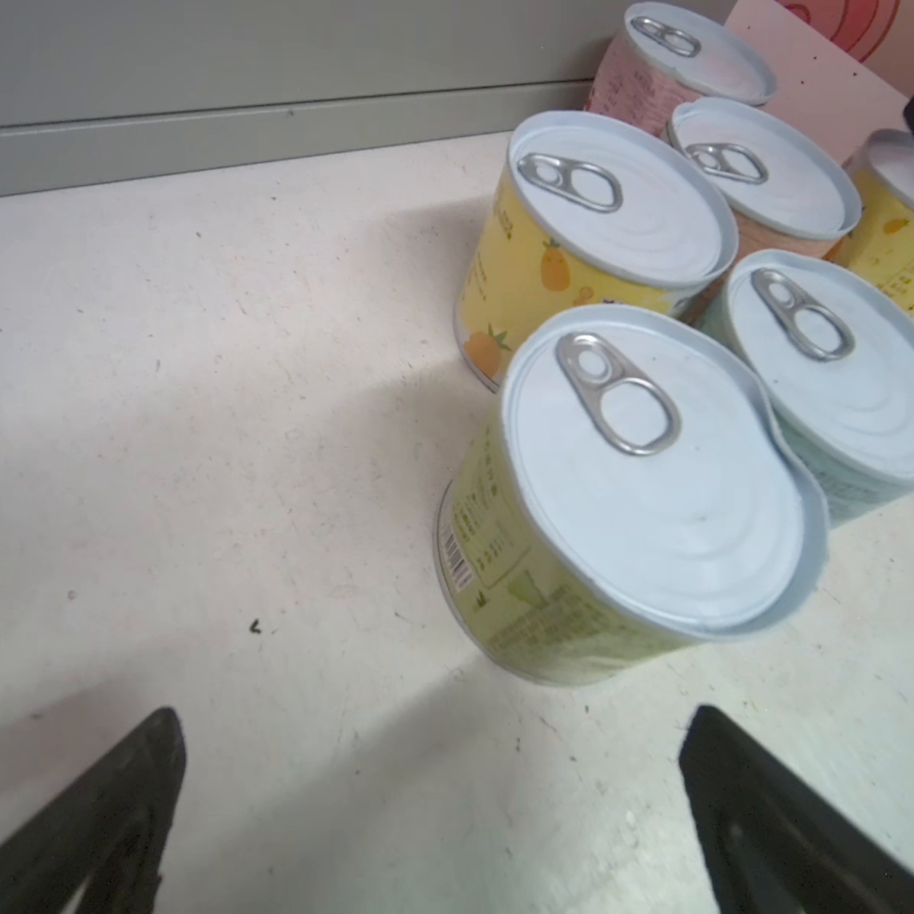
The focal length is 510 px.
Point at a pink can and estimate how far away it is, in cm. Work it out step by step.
Location: (674, 59)
Edges: (607, 49), (760, 104)
Size in the image = √((760 - 607)² + (104 - 49)²) = 163 px
Real size ≈ 6.9 cm
Distance = focal length · real size / size in the image = 510 · 6.9 / 163 = 21.6 cm
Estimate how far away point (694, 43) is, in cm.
23.4
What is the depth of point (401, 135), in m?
0.24
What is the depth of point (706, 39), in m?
0.24
